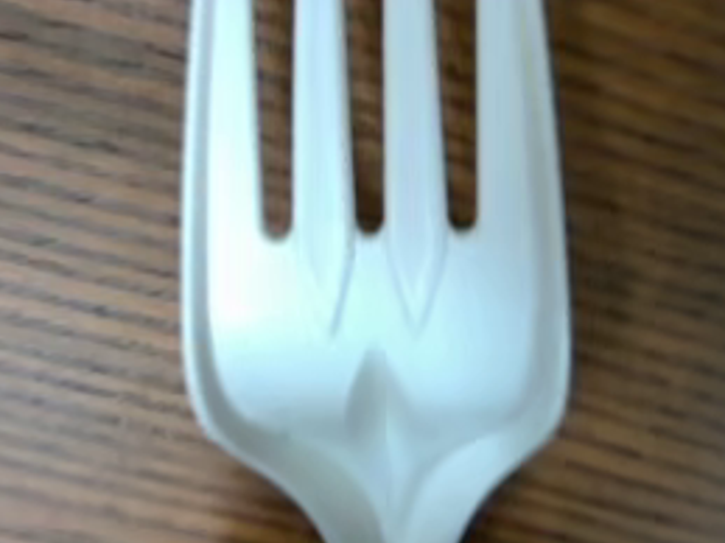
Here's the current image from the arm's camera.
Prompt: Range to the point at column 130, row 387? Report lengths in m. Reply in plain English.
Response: From the lens, the point at column 130, row 387 is about 0.089m away.

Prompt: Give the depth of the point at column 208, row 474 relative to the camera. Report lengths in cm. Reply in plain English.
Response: From the lens, the point at column 208, row 474 is about 9.2cm away.

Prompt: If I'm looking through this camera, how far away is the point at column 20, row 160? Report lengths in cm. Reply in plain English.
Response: From the viewpoint of this photo, the point at column 20, row 160 is 8.0cm away.

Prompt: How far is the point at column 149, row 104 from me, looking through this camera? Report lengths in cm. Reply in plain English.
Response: The z-distance from the camera to the point at column 149, row 104 is 7.7cm.

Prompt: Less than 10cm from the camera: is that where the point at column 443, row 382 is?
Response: Yes.

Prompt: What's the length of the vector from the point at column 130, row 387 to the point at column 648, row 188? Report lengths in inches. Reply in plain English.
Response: The real-world distance between the point at column 130, row 387 and the point at column 648, row 188 is approximately 2.0in.

